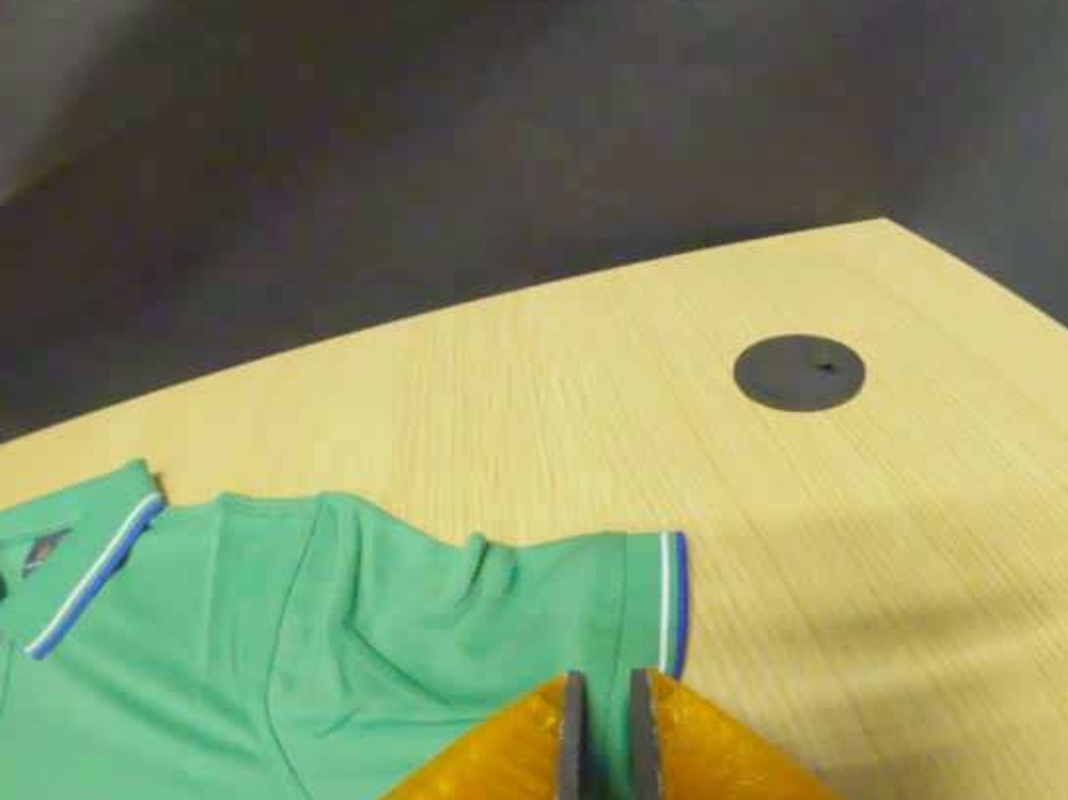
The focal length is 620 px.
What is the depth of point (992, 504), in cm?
19.4
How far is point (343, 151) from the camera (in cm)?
29.7
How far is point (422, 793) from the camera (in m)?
0.088
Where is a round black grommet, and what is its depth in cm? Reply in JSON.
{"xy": [798, 371], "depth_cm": 27.6}
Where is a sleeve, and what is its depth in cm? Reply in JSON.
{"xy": [612, 600], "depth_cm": 18.0}
